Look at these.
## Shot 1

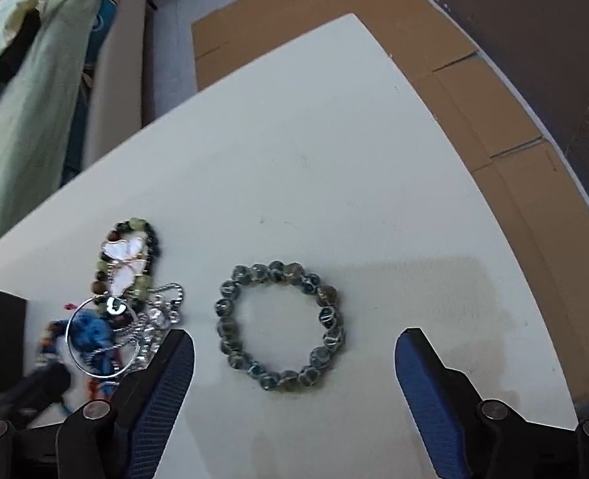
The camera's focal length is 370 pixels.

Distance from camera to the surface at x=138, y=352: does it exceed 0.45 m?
No.
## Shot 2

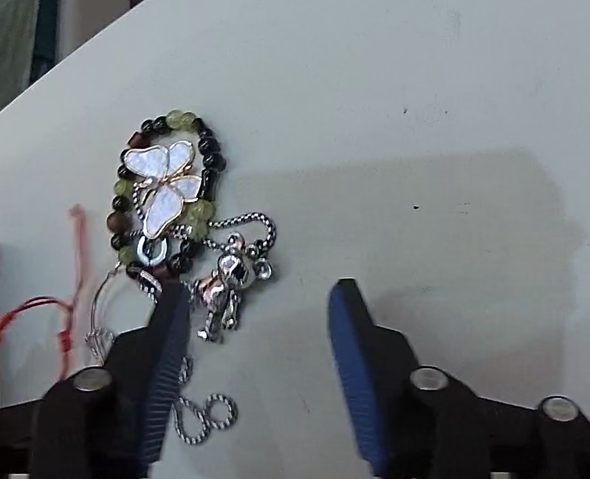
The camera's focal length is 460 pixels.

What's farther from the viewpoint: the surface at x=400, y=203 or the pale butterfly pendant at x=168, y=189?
The pale butterfly pendant at x=168, y=189.
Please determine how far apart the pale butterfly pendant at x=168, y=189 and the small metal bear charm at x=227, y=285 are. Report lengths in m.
0.046 m.
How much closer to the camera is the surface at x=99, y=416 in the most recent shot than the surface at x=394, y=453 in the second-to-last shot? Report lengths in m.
0.063 m.
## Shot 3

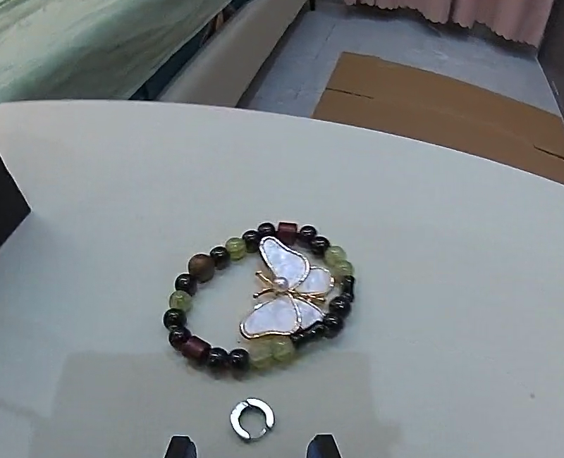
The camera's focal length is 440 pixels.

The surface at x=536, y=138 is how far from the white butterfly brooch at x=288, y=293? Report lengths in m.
1.126 m.
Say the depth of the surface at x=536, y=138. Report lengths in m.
1.005 m.
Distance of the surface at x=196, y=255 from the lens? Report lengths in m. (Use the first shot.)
0.207 m.
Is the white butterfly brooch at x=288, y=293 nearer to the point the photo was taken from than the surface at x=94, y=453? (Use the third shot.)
No.
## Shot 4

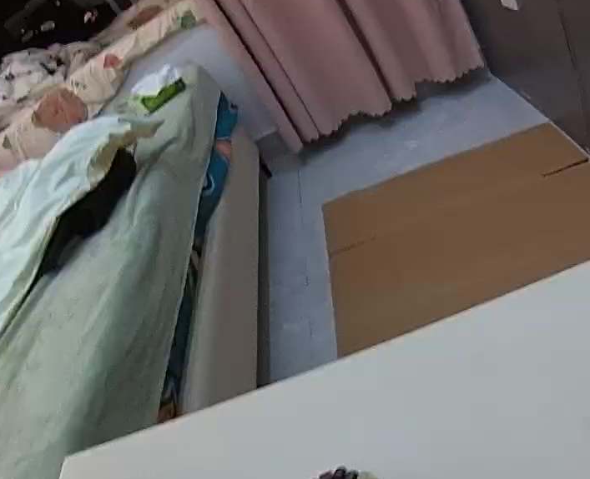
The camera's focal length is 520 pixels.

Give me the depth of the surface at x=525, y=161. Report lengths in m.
1.175 m.
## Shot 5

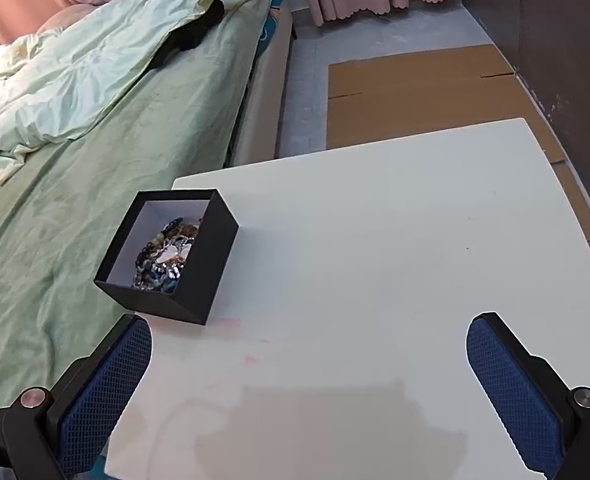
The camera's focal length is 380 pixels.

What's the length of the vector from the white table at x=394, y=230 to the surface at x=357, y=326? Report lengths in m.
0.098 m.
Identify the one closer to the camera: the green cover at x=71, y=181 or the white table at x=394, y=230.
The white table.
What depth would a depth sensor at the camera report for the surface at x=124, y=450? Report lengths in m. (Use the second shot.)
0.064 m.
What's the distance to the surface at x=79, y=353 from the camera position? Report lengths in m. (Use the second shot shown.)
0.187 m.
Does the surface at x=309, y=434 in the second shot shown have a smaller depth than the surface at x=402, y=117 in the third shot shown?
Yes.
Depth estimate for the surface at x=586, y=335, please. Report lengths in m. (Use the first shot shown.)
0.445 m.
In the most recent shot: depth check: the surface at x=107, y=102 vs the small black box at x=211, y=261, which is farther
The surface at x=107, y=102.
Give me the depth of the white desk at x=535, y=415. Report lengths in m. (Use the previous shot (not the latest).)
0.223 m.
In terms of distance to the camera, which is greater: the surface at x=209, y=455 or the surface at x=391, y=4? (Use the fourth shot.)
The surface at x=391, y=4.
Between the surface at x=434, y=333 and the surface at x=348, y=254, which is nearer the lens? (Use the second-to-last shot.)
The surface at x=434, y=333.
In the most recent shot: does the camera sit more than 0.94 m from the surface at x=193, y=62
No.
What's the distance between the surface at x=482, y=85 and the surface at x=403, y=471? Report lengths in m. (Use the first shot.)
0.756 m.
